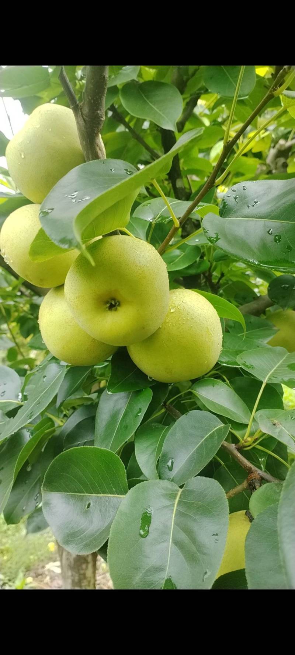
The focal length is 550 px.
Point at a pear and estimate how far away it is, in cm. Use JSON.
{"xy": [118, 289], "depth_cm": 39.0}
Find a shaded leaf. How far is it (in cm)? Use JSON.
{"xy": [169, 535], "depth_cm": 36.9}
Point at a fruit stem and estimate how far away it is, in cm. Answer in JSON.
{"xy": [166, 202], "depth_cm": 41.2}
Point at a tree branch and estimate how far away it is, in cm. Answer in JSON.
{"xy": [225, 155], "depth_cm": 42.0}
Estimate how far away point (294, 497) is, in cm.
32.6
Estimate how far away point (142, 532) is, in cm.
36.9
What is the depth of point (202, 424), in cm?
44.4
